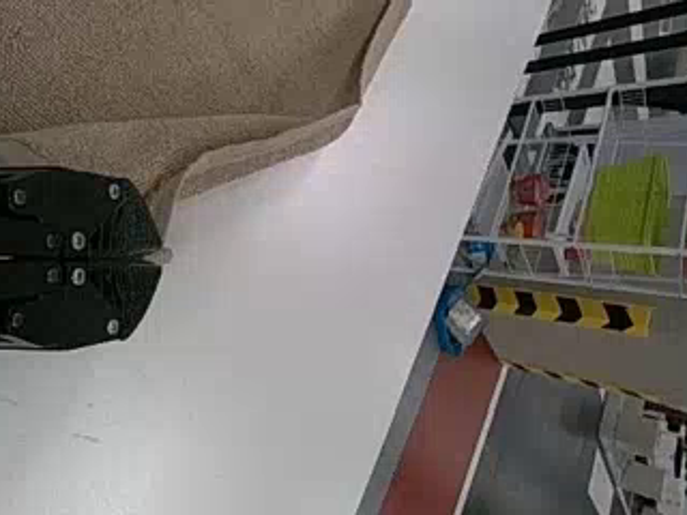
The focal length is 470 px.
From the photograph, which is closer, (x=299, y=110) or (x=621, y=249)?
(x=299, y=110)

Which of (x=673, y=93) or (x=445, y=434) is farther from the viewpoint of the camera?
(x=445, y=434)

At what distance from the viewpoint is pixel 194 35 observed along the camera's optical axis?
0.24m

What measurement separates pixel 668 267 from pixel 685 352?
1.976ft

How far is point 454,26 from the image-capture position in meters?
0.47

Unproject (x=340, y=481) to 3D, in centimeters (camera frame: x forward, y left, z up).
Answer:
(38.8, 0.3, -18.7)

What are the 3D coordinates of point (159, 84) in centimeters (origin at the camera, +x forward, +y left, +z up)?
(23.1, 9.4, 8.8)

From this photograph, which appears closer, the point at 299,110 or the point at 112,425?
the point at 112,425

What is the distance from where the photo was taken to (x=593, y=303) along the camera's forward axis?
2063 millimetres

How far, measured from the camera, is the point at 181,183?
0.23m

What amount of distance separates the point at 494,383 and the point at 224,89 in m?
2.98

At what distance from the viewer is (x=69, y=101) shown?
0.653 feet

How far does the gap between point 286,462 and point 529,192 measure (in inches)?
63.61

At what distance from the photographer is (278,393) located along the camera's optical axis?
1.061 feet

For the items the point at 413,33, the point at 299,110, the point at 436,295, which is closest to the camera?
the point at 299,110

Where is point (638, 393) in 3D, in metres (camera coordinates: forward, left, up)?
(2.465, -1.506, -0.699)

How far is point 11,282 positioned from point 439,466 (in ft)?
8.47

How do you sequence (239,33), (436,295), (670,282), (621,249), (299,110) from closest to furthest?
(239,33) → (299,110) → (436,295) → (621,249) → (670,282)

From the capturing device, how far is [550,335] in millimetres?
2412

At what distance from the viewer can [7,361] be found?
7.63 inches

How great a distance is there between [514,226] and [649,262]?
0.43 meters

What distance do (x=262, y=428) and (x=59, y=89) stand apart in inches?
9.27

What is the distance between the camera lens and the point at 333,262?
359 mm
